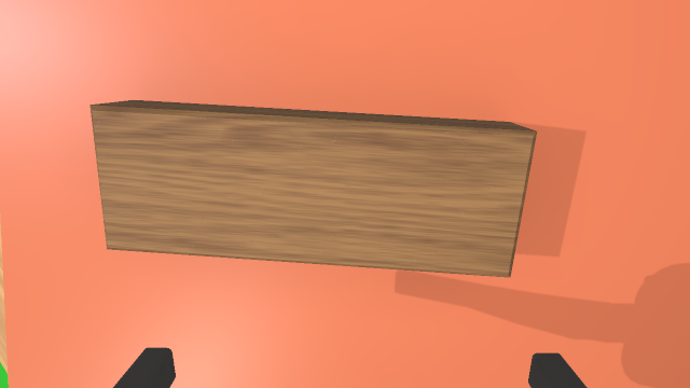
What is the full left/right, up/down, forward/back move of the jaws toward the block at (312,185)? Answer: Approximately 1.2 cm to the left, 3.5 cm up and 3.8 cm forward.
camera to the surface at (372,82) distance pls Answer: That's 14.5 cm.
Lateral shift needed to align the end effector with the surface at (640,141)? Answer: Around 10.2 cm to the right.
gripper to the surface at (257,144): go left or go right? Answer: I'm going with left.
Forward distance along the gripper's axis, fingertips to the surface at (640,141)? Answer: 6.2 cm in the pointing direction.
